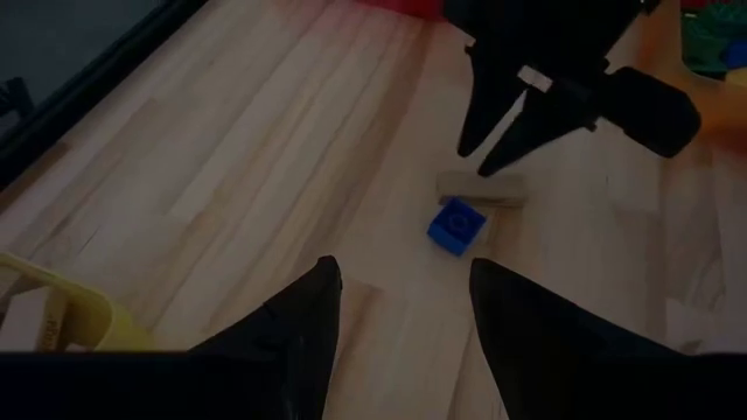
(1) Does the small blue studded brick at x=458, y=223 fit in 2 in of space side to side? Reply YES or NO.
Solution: YES
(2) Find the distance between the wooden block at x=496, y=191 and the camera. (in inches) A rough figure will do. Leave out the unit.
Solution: 13
